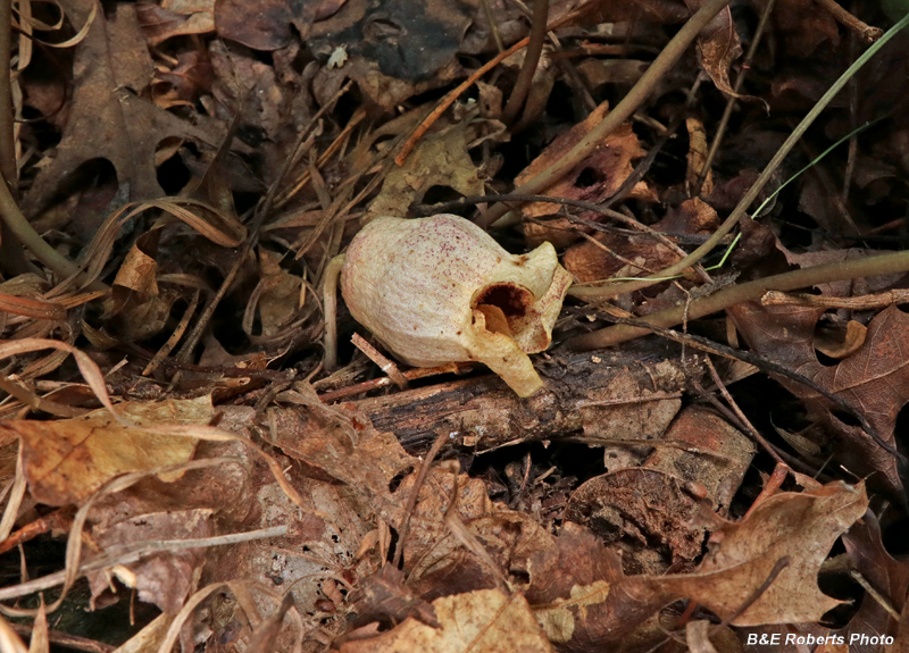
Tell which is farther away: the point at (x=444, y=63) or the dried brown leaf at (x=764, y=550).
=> The point at (x=444, y=63)
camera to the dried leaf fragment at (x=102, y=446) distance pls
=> About 4.1 inches
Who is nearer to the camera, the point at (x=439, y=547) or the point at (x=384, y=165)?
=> The point at (x=439, y=547)
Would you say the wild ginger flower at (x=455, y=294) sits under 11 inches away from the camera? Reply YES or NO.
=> YES
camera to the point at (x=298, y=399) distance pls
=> About 4.8 inches
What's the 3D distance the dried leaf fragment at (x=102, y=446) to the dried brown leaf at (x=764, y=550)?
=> About 3.4 inches
